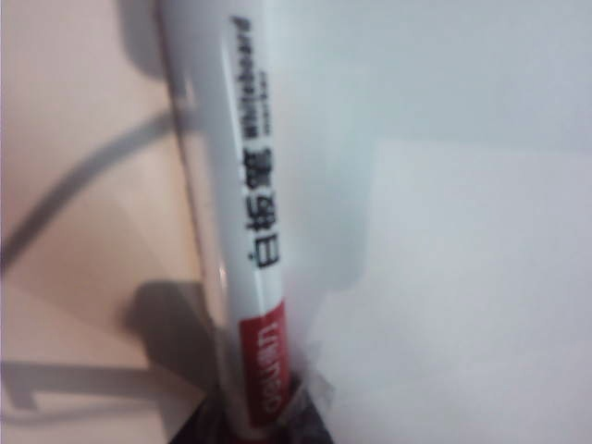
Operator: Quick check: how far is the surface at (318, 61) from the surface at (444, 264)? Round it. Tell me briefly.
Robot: The surface at (318, 61) and the surface at (444, 264) sit about 2 inches from each other.
